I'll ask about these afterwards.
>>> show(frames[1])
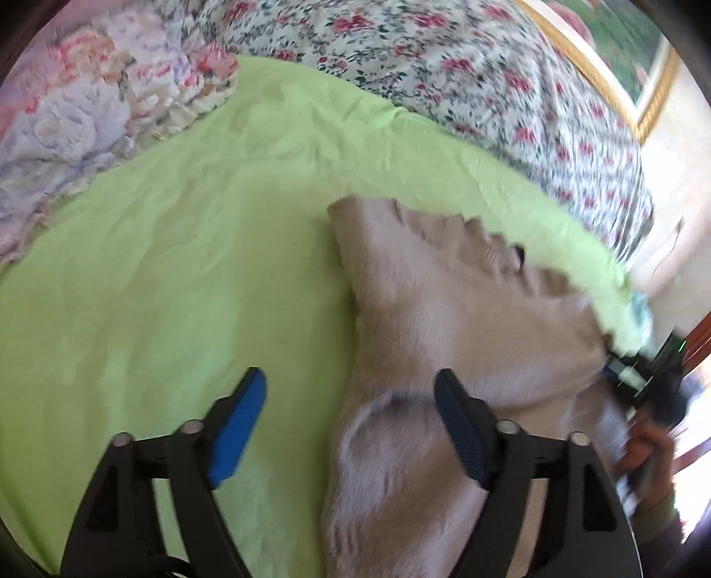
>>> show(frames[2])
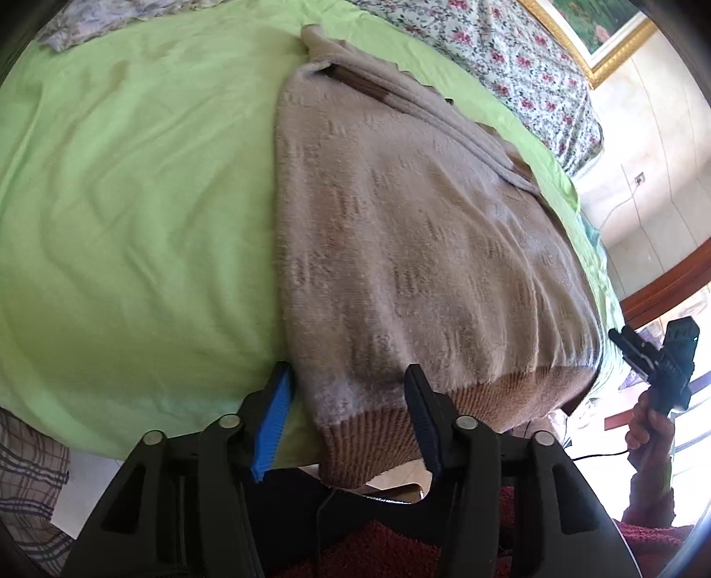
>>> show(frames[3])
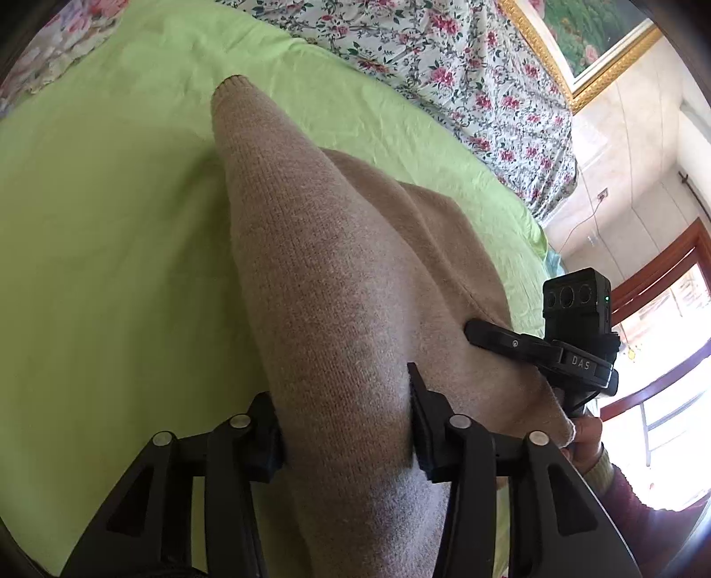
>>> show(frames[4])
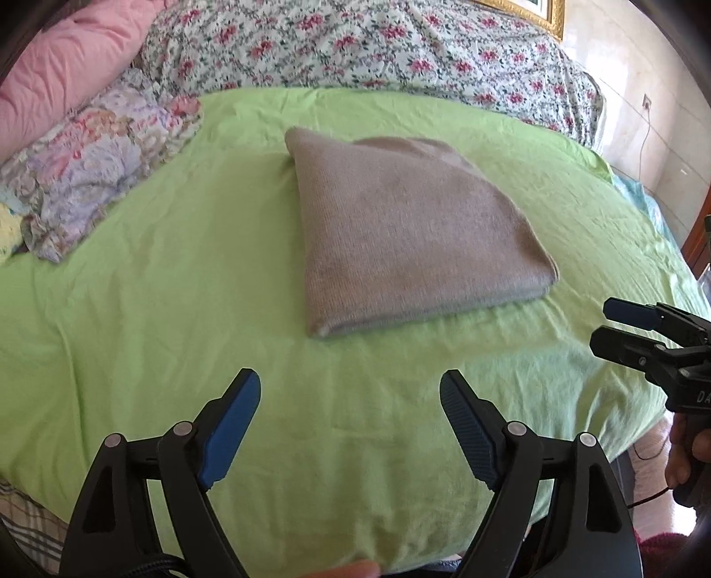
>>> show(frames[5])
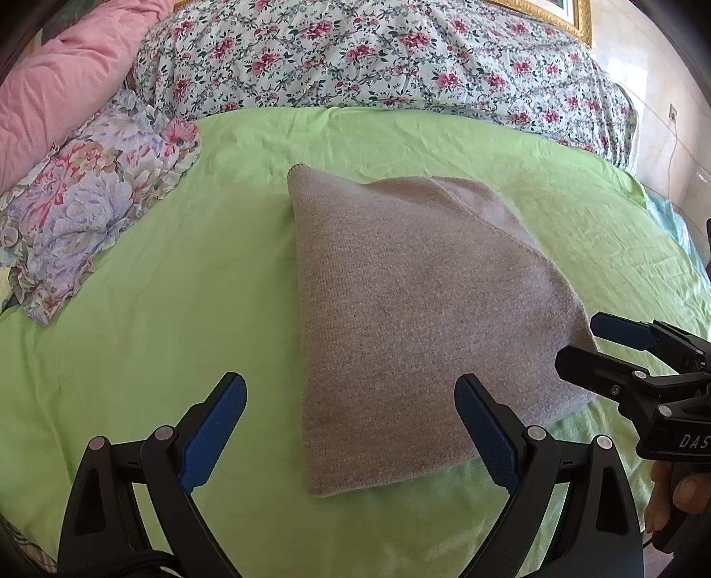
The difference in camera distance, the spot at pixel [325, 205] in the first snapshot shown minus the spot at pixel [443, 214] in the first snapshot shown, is -6.4 cm.
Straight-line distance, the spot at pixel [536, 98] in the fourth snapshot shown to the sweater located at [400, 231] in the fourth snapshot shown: 82.1 cm.
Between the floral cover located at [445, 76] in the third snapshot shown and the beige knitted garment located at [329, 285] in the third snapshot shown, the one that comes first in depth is the beige knitted garment.
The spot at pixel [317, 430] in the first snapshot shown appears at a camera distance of 15.3 cm.
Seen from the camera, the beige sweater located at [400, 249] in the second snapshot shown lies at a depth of 16.4 cm.
